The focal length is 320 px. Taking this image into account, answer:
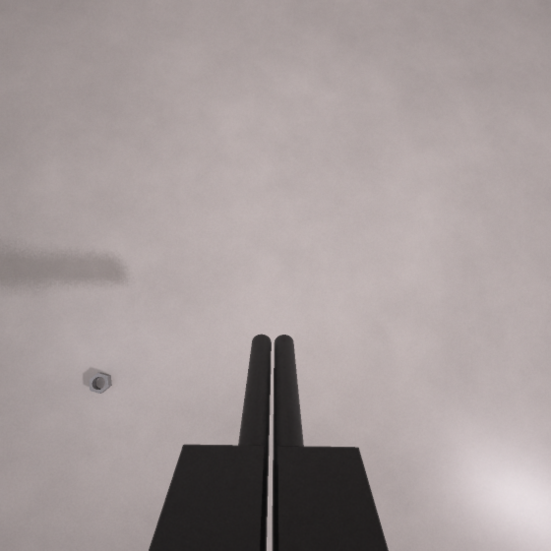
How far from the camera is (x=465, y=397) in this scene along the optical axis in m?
0.200

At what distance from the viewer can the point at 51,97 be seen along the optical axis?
214 millimetres

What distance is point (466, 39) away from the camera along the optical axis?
264 mm

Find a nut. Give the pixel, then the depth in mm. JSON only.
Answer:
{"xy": [95, 387], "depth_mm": 177}

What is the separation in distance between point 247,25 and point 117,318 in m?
0.231

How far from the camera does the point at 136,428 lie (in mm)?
177

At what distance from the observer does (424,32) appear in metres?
0.261

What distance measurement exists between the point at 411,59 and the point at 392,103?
0.046 m

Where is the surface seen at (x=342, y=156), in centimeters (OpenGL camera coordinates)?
(4.7, 8.3, -22.8)

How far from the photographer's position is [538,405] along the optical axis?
0.203 m

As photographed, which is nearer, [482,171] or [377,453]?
[377,453]

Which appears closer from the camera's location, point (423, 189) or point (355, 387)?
point (355, 387)

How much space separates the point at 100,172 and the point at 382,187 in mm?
186

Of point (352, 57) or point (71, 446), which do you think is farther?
point (352, 57)

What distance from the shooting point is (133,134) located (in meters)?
0.215

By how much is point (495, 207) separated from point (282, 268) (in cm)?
16.1

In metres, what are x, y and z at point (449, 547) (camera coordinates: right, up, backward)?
(0.096, -0.151, -0.180)

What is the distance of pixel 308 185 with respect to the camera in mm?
220
